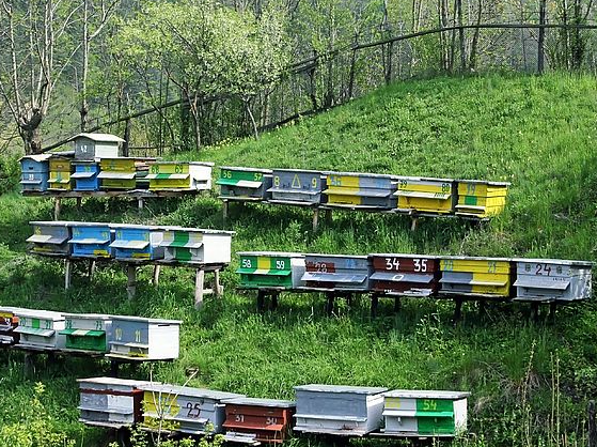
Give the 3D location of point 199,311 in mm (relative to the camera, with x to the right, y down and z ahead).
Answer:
(-1997, 1771, 22773)

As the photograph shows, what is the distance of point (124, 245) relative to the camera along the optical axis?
74.4 feet

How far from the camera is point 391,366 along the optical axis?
19.7 metres

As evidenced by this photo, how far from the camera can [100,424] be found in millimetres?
19334

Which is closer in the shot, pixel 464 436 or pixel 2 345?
pixel 464 436

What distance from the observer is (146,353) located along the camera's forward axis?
20298 millimetres

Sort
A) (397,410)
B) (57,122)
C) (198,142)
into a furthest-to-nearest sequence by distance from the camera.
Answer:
(57,122) → (198,142) → (397,410)

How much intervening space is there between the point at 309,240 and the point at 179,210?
4.01m

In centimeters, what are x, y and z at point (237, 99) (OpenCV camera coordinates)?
(-201, -407, 3748)

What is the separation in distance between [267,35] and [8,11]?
8.43 meters

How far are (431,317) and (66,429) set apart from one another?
694cm

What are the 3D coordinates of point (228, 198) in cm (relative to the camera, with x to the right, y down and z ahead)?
(-154, -55, 2481)

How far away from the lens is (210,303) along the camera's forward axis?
2292 centimetres

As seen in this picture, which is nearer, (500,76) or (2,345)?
(2,345)

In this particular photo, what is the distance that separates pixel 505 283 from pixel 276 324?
15.2ft

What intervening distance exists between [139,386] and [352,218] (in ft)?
23.6

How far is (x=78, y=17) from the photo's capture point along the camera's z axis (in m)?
42.5

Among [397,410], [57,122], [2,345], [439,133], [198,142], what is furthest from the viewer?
[57,122]

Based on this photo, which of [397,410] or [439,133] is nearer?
[397,410]

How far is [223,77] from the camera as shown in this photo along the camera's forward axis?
3494 centimetres

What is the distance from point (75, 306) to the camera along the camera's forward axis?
24.3m

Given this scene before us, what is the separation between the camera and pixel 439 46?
3664cm

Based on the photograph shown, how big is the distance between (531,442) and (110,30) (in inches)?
1628
